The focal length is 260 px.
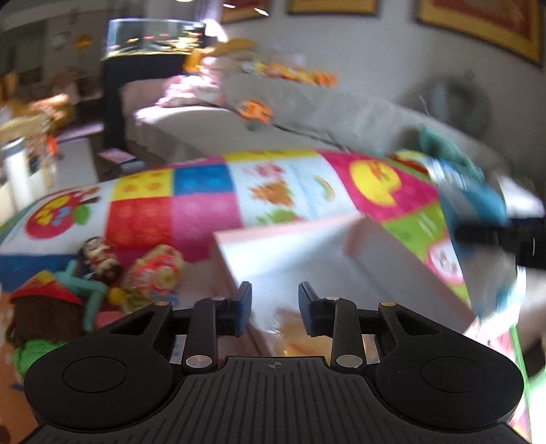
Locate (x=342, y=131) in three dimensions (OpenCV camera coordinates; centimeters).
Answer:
(31.6, -43.0, 108.6)

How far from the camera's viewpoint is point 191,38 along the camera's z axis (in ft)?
5.930

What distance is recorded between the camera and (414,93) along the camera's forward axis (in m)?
0.975

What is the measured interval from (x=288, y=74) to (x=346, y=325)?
1590mm

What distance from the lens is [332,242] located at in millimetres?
304

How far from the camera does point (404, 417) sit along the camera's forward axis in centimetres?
3.8

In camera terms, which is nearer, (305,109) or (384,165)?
(384,165)

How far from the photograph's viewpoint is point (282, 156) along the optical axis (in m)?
0.486

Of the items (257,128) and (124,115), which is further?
(124,115)

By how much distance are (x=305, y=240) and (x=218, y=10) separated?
256.2cm

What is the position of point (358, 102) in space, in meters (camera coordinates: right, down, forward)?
(0.379, -0.549, 1.010)

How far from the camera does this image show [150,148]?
126.8cm

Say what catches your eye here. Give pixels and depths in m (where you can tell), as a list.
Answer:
- box [307, 259]: 0.300 m
- pack [477, 218]

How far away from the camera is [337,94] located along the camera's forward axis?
1073 mm

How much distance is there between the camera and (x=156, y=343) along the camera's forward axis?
6.7 cm

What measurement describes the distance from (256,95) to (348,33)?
684 mm

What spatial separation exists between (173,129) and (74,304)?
1.128 metres

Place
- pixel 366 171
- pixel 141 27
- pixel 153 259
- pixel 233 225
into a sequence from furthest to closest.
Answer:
1. pixel 141 27
2. pixel 366 171
3. pixel 233 225
4. pixel 153 259
